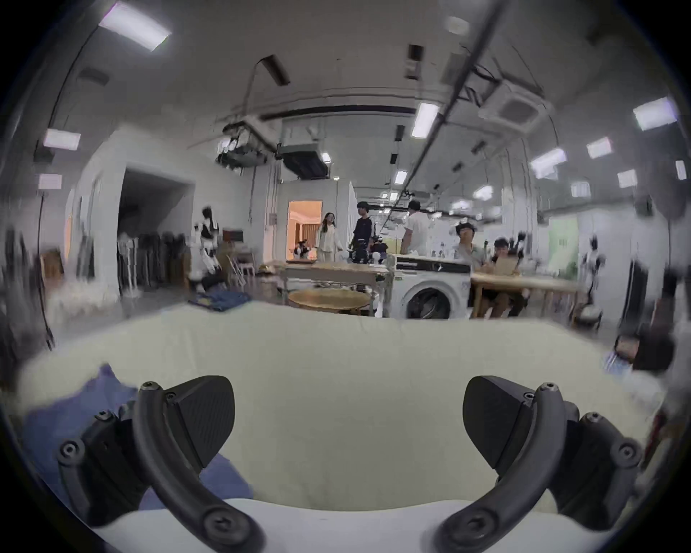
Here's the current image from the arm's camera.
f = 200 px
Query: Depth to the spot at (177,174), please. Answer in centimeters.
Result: 302.8 cm
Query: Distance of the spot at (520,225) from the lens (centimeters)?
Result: 481.8 cm
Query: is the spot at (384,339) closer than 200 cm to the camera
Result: Yep
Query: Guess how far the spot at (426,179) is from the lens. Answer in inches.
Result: 301.3 in
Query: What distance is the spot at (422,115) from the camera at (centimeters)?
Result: 280.6 cm
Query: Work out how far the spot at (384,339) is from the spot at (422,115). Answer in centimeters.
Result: 400.6 cm
